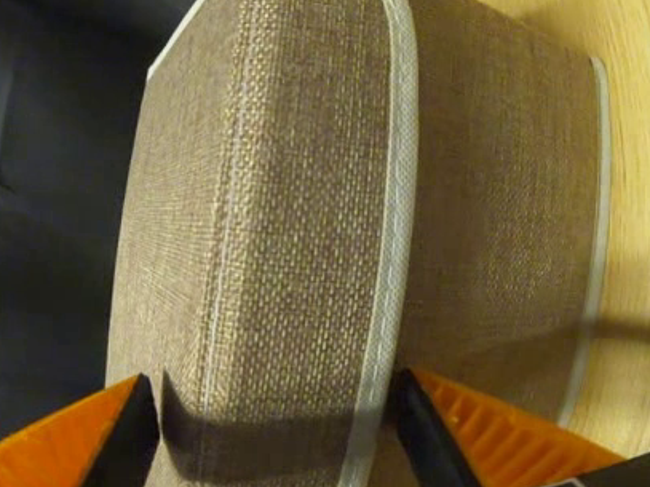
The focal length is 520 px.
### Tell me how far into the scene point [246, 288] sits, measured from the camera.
About 12.2 cm.

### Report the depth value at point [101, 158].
About 80.2 cm.

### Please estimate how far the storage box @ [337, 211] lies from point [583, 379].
About 17.2 cm.

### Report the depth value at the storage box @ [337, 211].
About 13.0 cm.

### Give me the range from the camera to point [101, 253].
About 80.8 cm.

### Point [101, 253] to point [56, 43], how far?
About 42.2 cm.

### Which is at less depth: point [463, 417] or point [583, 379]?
Point [463, 417].

